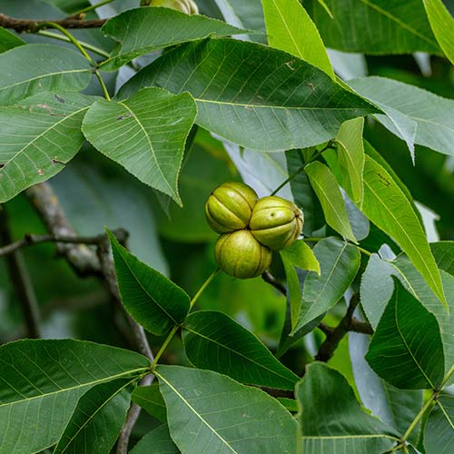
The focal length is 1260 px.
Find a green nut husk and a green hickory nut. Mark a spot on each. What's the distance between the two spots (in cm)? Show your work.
Green nut husk: pixel (276, 222), depth ≈ 76.9 cm
Green hickory nut: pixel (241, 254), depth ≈ 77.5 cm
Gap across the image ≈ 2.9 cm
Depth gap = 77.5 - 76.9 = 0.6 cm
Distance = √(gap across the image² + depth gap²) = √(2.9² + 0.6²) = 3.0 cm
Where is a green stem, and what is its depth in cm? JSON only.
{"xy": [178, 326], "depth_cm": 77.1}
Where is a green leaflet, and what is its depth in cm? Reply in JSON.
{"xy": [253, 93], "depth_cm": 77.3}
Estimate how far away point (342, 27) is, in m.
1.081
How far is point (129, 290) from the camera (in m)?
0.752
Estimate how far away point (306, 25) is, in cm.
77.8
